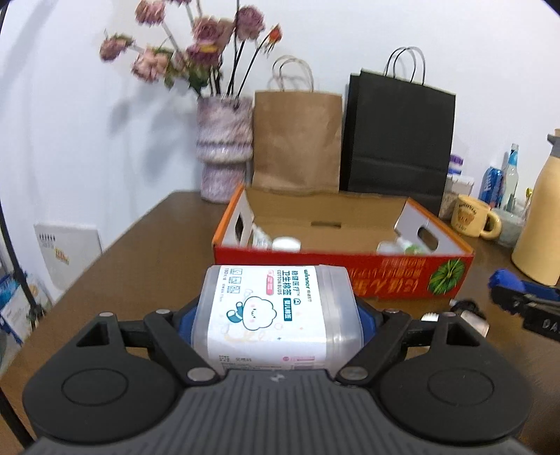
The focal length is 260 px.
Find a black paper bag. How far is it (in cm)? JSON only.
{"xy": [397, 138], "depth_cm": 51.0}
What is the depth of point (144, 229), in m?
0.441
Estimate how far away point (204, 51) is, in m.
0.367
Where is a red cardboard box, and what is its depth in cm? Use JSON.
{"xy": [339, 229], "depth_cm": 48.4}
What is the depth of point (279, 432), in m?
0.040
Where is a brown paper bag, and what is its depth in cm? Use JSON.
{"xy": [298, 125], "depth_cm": 55.7}
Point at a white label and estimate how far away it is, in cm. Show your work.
Position in the image: (267, 321)
Edge pixels: (209, 319), (323, 315)
Size in the image = √((323 − 209)² + (319 − 315)²) = 114 px
True size ≈ 4.3 cm
Depth = focal length × true size / size in the image = 260 × 4.3 / 114 = 9.8 cm
